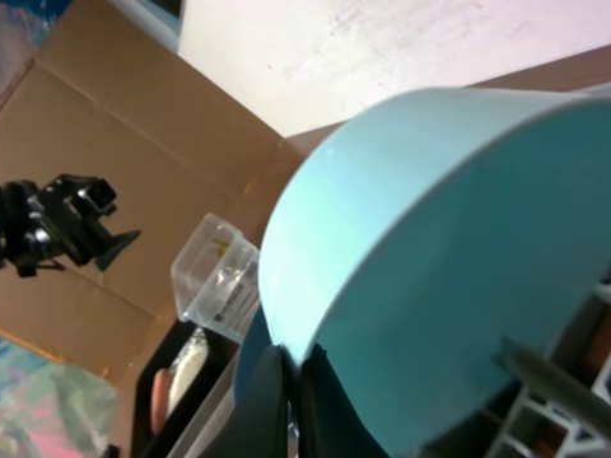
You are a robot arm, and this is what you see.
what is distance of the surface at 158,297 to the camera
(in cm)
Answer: 108.3
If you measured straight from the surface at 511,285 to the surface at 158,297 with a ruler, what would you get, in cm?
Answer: 105.1
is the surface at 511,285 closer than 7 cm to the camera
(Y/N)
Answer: N.
